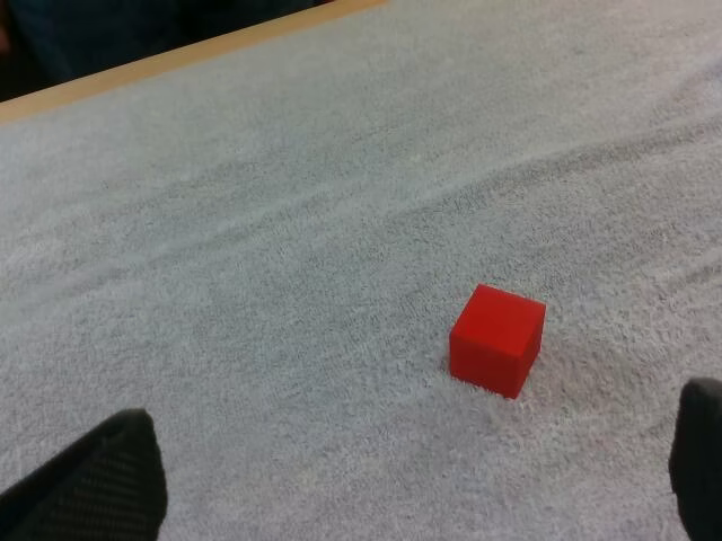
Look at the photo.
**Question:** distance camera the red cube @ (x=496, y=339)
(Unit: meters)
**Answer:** Approximately 0.346 m.

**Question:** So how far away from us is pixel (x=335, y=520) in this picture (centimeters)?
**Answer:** Roughly 32.9 cm from the viewpoint.

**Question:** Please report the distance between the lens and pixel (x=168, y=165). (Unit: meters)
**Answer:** Around 0.549 m.

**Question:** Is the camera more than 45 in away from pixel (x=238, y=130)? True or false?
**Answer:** false

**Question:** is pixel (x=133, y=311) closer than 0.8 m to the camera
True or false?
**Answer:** true

